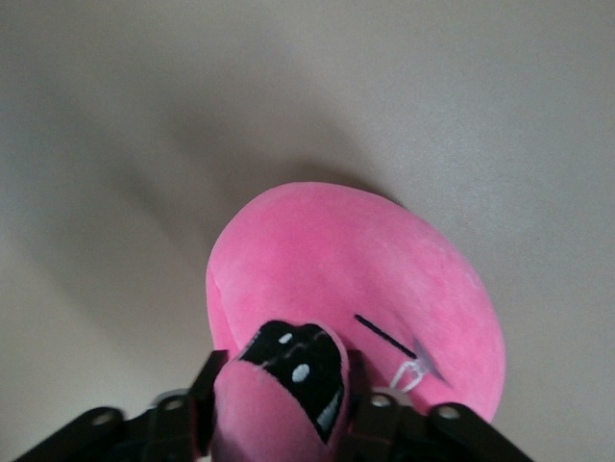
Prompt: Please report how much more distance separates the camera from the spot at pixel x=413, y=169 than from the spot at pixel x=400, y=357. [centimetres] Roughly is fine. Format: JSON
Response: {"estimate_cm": 7}

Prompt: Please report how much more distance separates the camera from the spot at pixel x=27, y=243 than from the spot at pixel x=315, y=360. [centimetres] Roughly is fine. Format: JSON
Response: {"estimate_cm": 19}

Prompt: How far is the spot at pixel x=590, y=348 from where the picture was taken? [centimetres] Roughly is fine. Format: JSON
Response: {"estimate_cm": 27}

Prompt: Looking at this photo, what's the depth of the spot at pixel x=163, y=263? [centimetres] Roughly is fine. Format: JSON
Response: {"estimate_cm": 31}

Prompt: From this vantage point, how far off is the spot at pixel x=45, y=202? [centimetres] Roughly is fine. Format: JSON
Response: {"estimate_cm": 31}

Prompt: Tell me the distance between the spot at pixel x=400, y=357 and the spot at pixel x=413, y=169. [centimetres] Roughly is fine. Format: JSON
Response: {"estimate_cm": 13}

